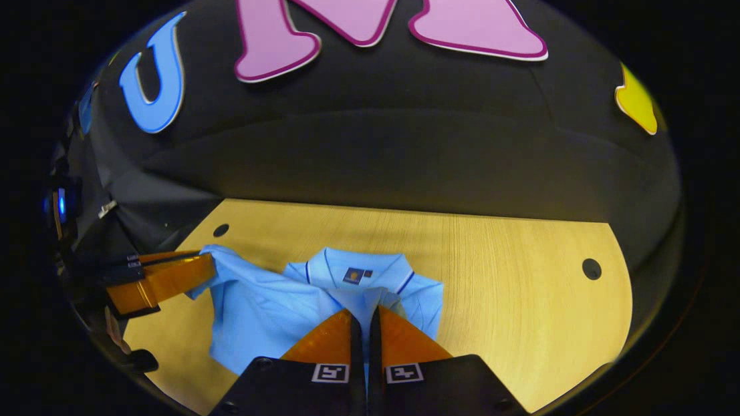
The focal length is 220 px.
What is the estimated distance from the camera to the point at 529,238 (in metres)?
0.304

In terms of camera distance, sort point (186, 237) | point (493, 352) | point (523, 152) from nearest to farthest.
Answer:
point (493, 352) → point (523, 152) → point (186, 237)

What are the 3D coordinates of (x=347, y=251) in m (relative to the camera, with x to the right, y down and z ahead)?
(-0.037, 0.083, 0.353)

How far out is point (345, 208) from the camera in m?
0.463

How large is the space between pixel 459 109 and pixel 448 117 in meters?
0.018

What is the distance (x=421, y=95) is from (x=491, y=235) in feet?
0.928

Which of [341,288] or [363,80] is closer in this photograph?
[363,80]

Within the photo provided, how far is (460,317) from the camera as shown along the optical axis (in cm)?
22.7

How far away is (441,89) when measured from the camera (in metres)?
0.186

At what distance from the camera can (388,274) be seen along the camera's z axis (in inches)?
11.85

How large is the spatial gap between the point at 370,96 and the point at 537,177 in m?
0.266

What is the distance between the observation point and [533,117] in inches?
6.86

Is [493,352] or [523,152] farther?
[523,152]

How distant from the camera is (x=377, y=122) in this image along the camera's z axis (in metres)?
0.242

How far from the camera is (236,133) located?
0.942ft

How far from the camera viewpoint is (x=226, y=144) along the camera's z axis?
1.027 ft

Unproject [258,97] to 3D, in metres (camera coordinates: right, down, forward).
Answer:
(-0.147, -0.169, 0.221)

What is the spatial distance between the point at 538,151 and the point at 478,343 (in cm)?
28.8

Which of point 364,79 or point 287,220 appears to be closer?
point 364,79

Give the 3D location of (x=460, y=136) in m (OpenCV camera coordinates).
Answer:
(0.110, -0.099, 0.232)

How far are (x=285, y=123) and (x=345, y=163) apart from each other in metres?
0.115

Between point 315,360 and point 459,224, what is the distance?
0.354 metres

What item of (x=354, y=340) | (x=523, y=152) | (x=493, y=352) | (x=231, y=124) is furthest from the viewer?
(x=231, y=124)
